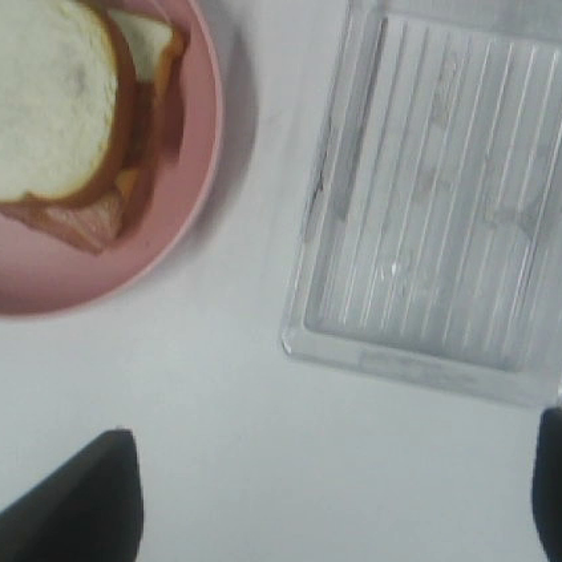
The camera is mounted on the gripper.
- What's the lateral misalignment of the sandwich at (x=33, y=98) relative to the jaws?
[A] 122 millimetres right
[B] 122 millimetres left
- [B] 122 millimetres left
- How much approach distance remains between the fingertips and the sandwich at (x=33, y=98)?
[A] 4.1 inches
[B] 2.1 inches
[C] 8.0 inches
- [C] 8.0 inches
